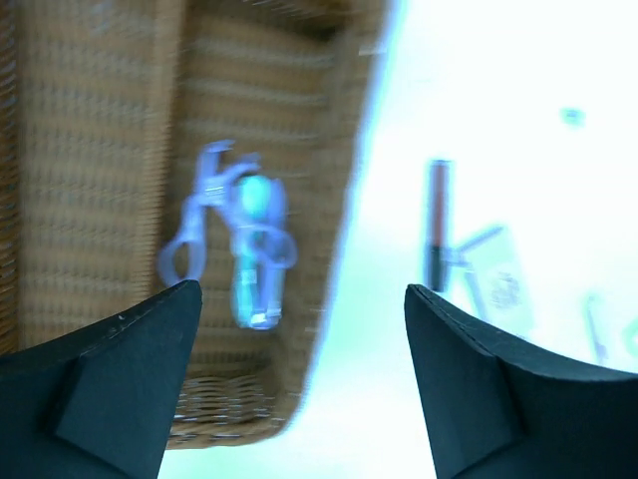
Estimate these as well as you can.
<question>Coming at the purple curler @ (x=213, y=190) from the side opposite the gripper: is that from the right or left in the image?
1: right 2: left</question>
<answer>2</answer>
<question>Suppose the picture is rotated 270 degrees clockwise. Is the tray @ (x=90, y=120) then in the top or bottom half?
1: bottom 2: top</question>
<answer>1</answer>
